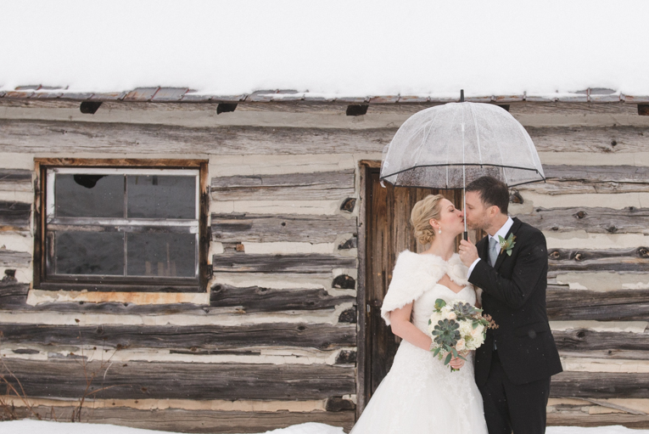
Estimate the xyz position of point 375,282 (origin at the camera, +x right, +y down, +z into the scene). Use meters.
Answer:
(0.41, 0.53, 7.50)

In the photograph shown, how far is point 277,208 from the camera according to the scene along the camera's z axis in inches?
290

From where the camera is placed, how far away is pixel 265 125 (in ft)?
24.3

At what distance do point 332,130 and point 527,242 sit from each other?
3018 millimetres

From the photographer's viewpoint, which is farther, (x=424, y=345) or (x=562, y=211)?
(x=562, y=211)

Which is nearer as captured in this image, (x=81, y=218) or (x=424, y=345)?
(x=424, y=345)

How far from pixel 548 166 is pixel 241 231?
8.00 feet

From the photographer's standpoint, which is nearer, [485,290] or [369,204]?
[485,290]

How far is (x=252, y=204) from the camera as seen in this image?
7.43 metres

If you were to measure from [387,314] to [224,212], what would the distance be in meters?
2.88

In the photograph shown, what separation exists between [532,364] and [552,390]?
8.58 feet

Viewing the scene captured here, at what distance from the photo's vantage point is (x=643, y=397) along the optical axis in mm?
6927

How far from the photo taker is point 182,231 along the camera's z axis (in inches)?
302

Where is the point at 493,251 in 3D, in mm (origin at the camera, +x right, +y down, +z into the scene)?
(858, 177, 4679)

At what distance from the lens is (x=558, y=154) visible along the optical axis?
704 centimetres

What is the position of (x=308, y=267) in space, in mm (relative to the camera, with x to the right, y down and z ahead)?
(-114, 397, 7322)

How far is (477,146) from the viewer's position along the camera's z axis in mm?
4821

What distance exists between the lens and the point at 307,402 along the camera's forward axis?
7.33 metres

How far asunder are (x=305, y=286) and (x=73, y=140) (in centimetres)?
214

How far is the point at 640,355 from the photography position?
6.92m

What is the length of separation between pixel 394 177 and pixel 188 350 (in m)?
2.96
